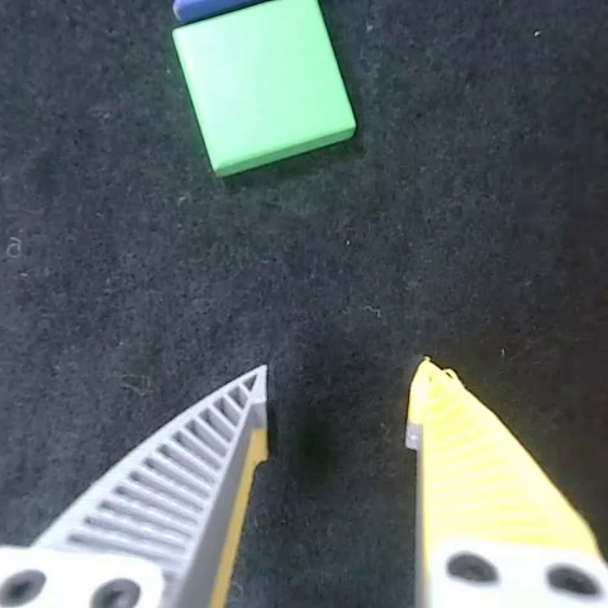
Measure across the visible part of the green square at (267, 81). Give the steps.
Actual size: about 3.8 cm
Edge pixels: (194, 104), (335, 61)
Apparent size = sqrt((335 - 194)^2 + (104 - 61)^2) = 147 px
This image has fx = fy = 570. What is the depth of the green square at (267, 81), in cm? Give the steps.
Distance from the camera = focal length * actual size / apparent size = 570 * 3.8 / 147 = 14.7 cm
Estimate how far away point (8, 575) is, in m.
0.071
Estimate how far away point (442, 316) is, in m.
0.154
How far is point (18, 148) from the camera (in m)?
0.162
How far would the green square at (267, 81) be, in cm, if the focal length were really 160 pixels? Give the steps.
Distance from the camera = focal length * actual size / apparent size = 160 * 3.8 / 147 = 4.1 cm
